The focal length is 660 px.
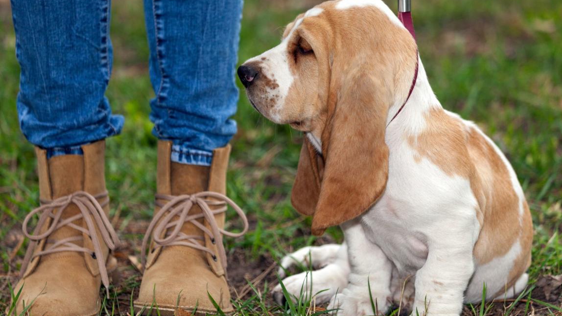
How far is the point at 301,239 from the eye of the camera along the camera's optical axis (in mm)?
3110

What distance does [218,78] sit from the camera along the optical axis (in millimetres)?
2541

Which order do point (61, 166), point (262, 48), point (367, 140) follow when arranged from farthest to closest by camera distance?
1. point (262, 48)
2. point (61, 166)
3. point (367, 140)

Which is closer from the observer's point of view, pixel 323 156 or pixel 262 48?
pixel 323 156

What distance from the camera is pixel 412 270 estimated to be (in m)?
2.46

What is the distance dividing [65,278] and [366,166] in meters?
1.16

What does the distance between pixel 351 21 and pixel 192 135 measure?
0.78 m

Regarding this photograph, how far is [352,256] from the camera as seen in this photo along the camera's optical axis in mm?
2472

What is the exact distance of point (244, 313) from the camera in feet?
7.86

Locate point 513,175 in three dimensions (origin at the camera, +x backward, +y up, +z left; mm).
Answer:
(-2572, -67, -895)

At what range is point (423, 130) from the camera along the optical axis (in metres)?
2.20

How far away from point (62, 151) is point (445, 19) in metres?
4.81

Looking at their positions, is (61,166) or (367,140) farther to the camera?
(61,166)

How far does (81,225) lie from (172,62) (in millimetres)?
720

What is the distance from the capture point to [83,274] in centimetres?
243

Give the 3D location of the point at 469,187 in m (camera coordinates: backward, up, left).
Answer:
(-2.22, -0.10, -0.63)

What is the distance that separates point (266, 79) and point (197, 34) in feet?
1.13

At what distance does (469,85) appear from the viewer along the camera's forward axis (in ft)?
15.7

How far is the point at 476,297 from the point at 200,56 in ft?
4.55

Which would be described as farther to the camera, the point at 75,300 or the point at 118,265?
the point at 118,265

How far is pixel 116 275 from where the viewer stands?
2704mm

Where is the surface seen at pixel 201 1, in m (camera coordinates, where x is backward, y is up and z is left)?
(-2.41, 0.57, 0.29)

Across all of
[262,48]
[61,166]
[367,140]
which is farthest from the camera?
[262,48]
